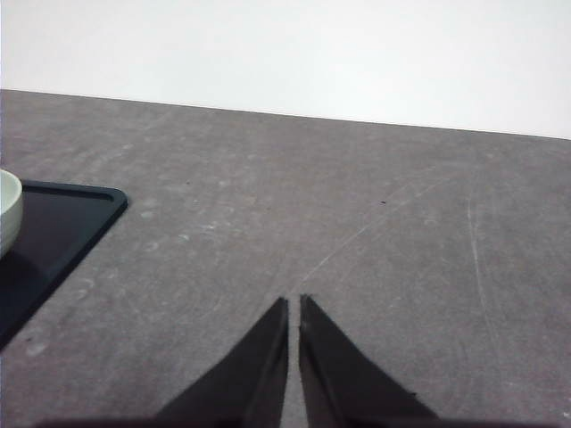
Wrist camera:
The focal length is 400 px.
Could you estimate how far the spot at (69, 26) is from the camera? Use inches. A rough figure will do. 26 in
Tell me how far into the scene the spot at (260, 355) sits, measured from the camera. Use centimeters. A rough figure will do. 9 cm
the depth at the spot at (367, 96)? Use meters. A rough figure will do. 0.68 m
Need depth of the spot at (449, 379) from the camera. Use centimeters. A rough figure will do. 26 cm
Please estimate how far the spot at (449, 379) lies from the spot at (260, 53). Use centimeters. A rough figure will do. 57 cm
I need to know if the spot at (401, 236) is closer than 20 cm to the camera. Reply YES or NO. NO
